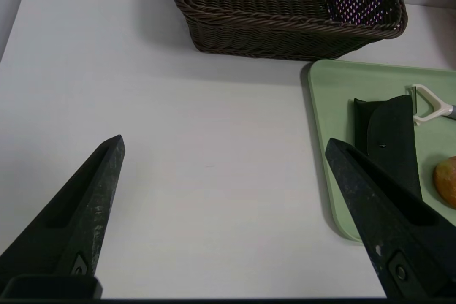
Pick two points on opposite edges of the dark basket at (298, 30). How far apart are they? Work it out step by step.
True size ≈ 26.5 cm
Edges: (189, 30), (403, 30)
Size in the image = 403 - 189 = 214 px
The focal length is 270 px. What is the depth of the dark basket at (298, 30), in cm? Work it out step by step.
Distance = focal length * true size / size in the image = 270 * 26.5 / 214 = 33.4 cm
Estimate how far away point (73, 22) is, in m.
0.394
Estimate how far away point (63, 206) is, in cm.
8.1
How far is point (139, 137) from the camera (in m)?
0.339
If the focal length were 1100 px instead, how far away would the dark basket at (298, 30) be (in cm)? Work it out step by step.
Distance = focal length * true size / size in the image = 1100 * 26.5 / 214 = 136.2 cm
